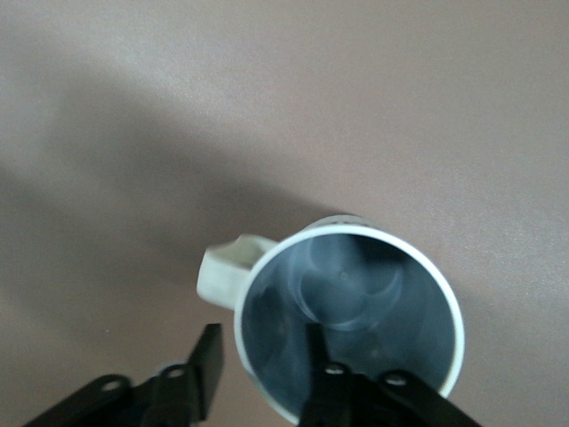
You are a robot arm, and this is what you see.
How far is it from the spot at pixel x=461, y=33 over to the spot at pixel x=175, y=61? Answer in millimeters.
191 mm
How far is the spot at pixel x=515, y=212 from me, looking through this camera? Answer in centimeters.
20.9 cm
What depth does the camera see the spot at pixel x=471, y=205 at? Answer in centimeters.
21.3 cm
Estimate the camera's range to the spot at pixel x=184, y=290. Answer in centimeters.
24.8 cm
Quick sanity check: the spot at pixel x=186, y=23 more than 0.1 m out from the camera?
yes
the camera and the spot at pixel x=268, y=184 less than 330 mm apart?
yes
